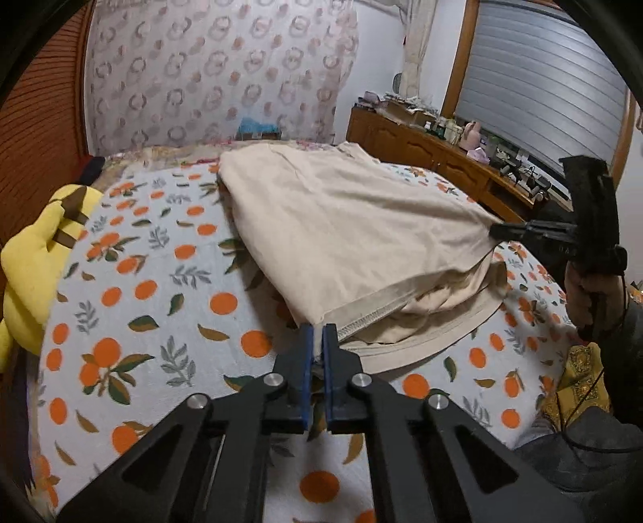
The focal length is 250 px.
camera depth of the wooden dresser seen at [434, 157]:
1397 mm
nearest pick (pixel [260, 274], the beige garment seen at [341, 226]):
pixel [260, 274]
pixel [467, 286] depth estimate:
211 mm
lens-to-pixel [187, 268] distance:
186 mm
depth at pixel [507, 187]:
1003 mm
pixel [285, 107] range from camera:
1794 mm
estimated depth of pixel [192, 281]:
178 mm
